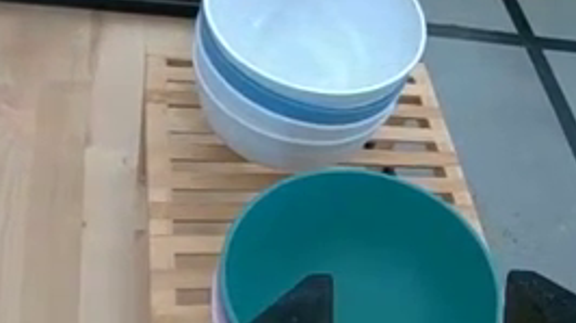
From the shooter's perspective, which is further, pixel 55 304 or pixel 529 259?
pixel 529 259

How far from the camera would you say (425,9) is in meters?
2.491

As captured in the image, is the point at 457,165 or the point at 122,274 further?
the point at 122,274

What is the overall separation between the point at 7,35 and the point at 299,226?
1.744ft

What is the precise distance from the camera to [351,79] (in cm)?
52.1

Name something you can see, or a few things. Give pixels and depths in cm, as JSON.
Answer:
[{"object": "white bowl", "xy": [308, 14], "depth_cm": 53.0}, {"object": "dark green bowl", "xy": [360, 289], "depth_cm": 40.6}]

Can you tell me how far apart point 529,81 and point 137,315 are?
2.018 meters

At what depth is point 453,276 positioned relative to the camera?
39.2 cm

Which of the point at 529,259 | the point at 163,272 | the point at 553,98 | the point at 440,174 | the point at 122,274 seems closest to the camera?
the point at 163,272

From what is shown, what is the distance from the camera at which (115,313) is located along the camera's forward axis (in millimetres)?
617

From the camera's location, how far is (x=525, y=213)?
1.961m

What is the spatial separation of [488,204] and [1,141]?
4.955ft

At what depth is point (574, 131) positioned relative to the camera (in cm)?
223.3

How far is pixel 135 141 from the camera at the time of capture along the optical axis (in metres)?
0.742

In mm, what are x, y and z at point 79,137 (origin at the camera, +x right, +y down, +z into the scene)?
(-208, -23, 730)

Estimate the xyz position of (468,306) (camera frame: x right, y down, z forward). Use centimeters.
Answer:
(9.8, 7.9, 37.2)

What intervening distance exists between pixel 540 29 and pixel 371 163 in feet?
7.324

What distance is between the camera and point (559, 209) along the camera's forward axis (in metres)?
1.997
